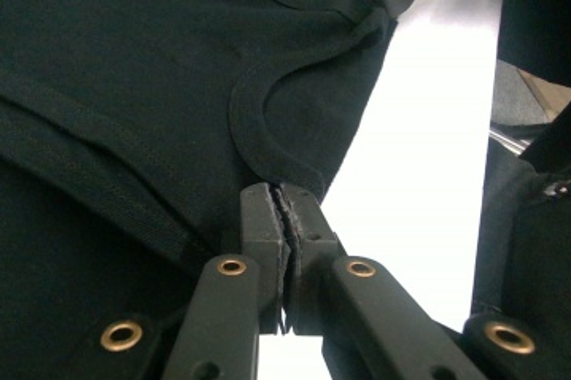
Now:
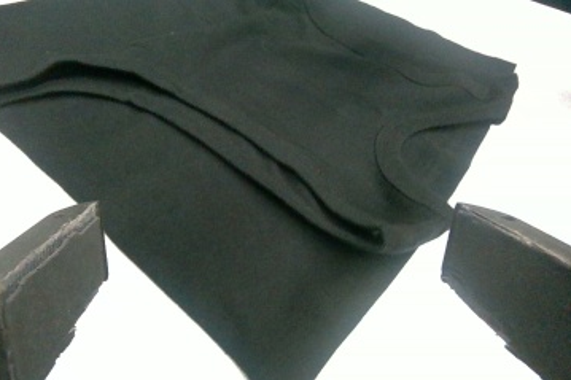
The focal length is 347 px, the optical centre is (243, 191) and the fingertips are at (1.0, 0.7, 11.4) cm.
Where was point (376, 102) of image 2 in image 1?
[233, 39]
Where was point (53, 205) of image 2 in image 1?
out of view
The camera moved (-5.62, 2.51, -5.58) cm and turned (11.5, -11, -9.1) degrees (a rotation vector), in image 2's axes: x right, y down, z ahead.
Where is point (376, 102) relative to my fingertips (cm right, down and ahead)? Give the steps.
Same point in image 1: (233, 39)
Lens distortion: small
Without the rotation = (233, 39) rotated by (-11.5, 11, 9.1) degrees = (316, 120)
Disparity in x = 316 - 376 = -60 px
Pixels from centre = 316 - 243 = 73 px
Depth = (focal length * move right - pixels from centre * move ahead) / disparity = (347 * (-5.62) - 73 * (-5.58)) / (-60) = (-1950.14 - (-407.34)) / (-60) = -1542.8 / (-60) = 25.7 cm
Right of the camera = (x - centre x) * depth / focal length = (376 - 243) * 25.7 / 347 = 9.9 cm
Down from the camera = (y - centre y) * depth / focal length = (102 - 191) * 25.7 / 347 = -6.6 cm
From the fingertips = (right, down, depth) - fingertips = (9.9, -6.6, 25.7) - (1.0, 0.7, 11.4) = (8.9, -7.3, 14.3) cm
Between the fingers? no
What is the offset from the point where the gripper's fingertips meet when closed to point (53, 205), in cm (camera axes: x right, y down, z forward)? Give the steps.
Same point in image 1: out of view, so can't triangulate
Estimated depth: about 17.1 cm
Right of the camera = (x - centre x) * depth / focal length = (53 - 243) * 17.1 / 347 = -9.4 cm
Down from the camera = (y - centre y) * depth / focal length = (205 - 191) * 17.1 / 347 = 0.7 cm
From the fingertips = (right, down, depth) - fingertips = (-9.4, 0.7, 17.1) - (1.0, 0.7, 11.4) = (-10.4, 0.0, 5.7) cm
Between the fingers? no
